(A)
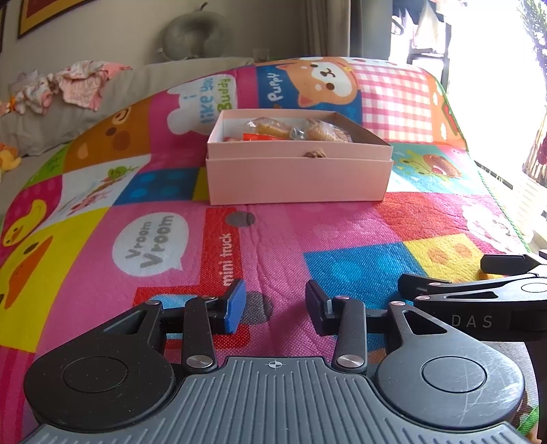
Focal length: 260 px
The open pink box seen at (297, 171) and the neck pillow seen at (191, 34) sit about 112.9 cm from each other.
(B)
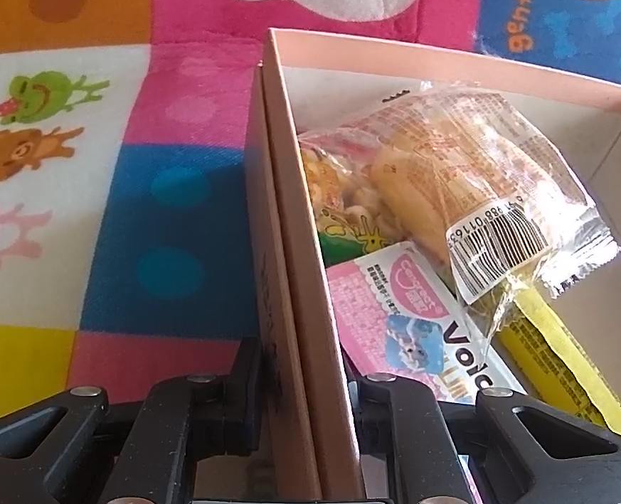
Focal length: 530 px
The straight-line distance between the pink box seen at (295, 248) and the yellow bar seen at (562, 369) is 10.9 cm.
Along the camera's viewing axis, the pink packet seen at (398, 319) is 16.1 cm out.
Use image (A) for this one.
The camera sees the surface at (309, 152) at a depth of 24.1 cm.
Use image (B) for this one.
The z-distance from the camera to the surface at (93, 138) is 23.0 cm.
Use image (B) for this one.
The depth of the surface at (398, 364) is 15.2 cm.
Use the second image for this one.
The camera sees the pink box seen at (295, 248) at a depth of 11.8 cm.
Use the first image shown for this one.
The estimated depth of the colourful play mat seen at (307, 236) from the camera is 22.4 cm.
